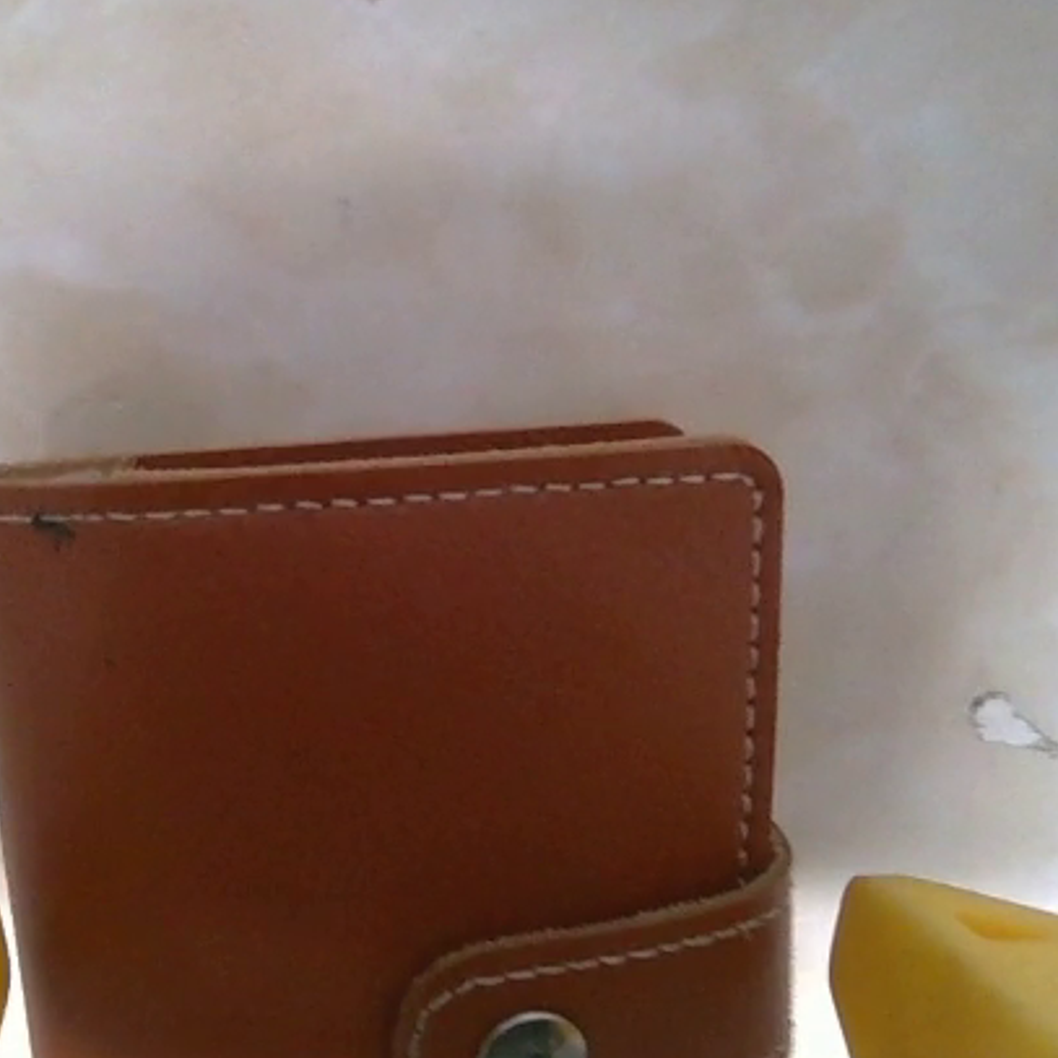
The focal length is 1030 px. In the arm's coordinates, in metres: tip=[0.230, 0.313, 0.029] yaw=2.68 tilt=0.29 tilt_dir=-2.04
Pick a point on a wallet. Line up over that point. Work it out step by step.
Wallet: pixel (380, 731)
Where the gripper would land: (420, 927)
Gap right in the picture ≈ -0.003 m
Gap up in the picture ≈ 0.020 m
Picture right, in the arm's axes = (cos(yaw), sin(yaw)) = (cos(2.68), sin(2.68)) = (-0.895, 0.445)
Picture up, in the arm's axes = (-sin(yaw), cos(yaw)) = (-0.445, -0.895)
Move = gap right * picture right + gap up * picture up = -0.003 * (-0.895, 0.445) + 0.020 * (-0.445, -0.895) = (-0.006, -0.019) m
Target = tip + move = (0.230, 0.313) + (-0.006, -0.019) = (0.224, 0.294) m
Length of the move = sqrt((-0.006)^2 + (-0.019)^2) = 0.01992 m
Lined up to begin with (within 0.02 m)? 0.01992 < 0.02, so yes
